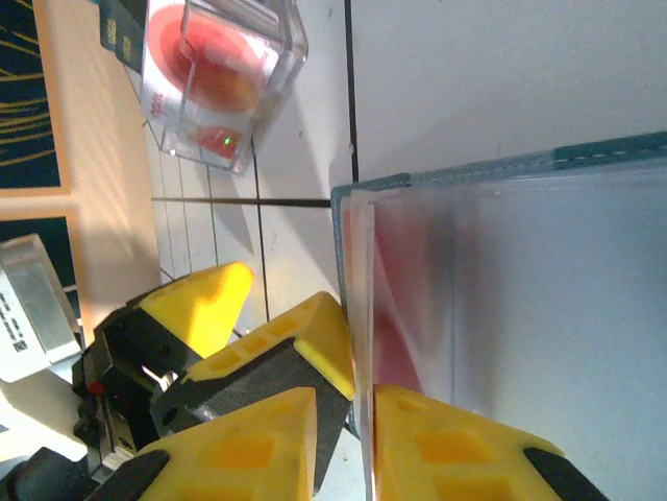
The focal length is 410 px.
Say which is nearer to the lens: pixel column 199, row 241 or pixel column 92, row 296.
A) pixel column 92, row 296
B) pixel column 199, row 241

B

By what amount is pixel column 255, row 203 deeper than pixel column 217, row 117?
A) 14.2 cm
B) 1.7 cm
C) 3.4 cm
D) 6.9 cm

C

Tell me the distance between pixel column 92, row 296 and pixel column 323, row 455.
A) 61.6 cm
B) 99.7 cm

A

Verify: pixel column 478, row 134 has smaller depth from the camera than pixel column 323, row 455.
A) Yes
B) No

A

please estimate depth for pixel column 210, row 233
A) 59.1 cm
B) 19.6 cm
C) 34.0 cm

C

Tell me how far it is between pixel column 199, row 241 and pixel column 255, row 203.
A) 8.2 cm
B) 51.9 cm
C) 15.2 cm
D) 28.1 cm

C

